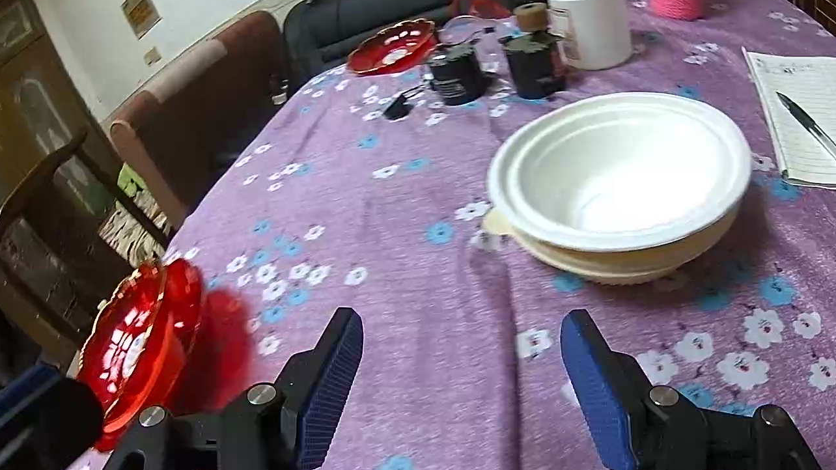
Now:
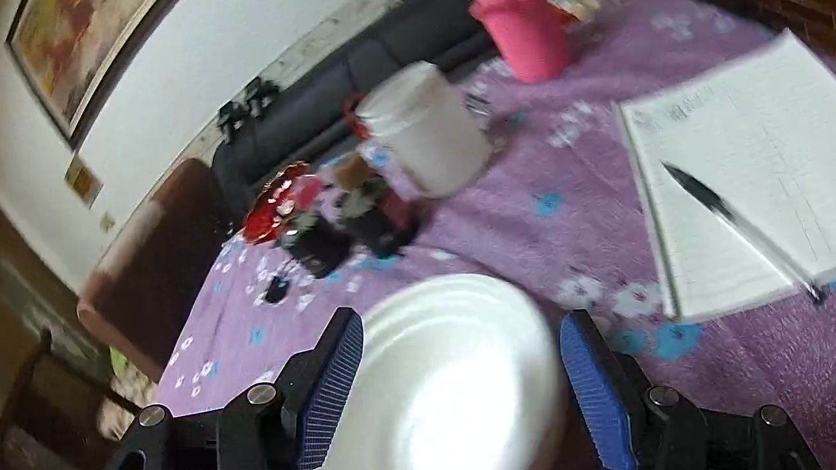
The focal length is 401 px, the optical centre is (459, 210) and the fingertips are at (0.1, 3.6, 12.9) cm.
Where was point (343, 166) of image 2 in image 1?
[526, 11]
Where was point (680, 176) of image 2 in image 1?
[789, 103]
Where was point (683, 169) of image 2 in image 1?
[792, 100]
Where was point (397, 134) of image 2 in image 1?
[576, 3]
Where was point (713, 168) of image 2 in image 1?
[812, 107]
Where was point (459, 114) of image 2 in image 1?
[623, 11]
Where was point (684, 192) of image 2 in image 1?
[789, 114]
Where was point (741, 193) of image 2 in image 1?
[829, 127]
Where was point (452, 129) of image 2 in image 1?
[616, 20]
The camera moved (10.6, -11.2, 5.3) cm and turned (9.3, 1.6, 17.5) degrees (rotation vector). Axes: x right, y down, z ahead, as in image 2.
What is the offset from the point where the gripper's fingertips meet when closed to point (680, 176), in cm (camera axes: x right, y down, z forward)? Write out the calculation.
Same point in image 1: (789, 103)
Lens distortion: too large to triangulate
Depth by eye ≈ 22.3 cm
Right of the camera ≈ 13.8 cm
Down from the camera ≈ -2.2 cm
Offset = (right, down, depth) − fingertips = (13.8, -2.2, 22.3) − (0.1, 3.6, 12.9) = (13.7, -5.8, 9.4) cm
Between the fingers? no
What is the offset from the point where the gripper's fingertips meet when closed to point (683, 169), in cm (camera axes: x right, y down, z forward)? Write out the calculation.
Same point in image 1: (792, 100)
Lens distortion: too large to triangulate
Depth by eye ≈ 23.1 cm
Right of the camera ≈ 14.6 cm
Down from the camera ≈ -2.7 cm
Offset = (right, down, depth) − fingertips = (14.6, -2.7, 23.1) − (0.1, 3.6, 12.9) = (14.5, -6.3, 10.2) cm
Between the fingers? no
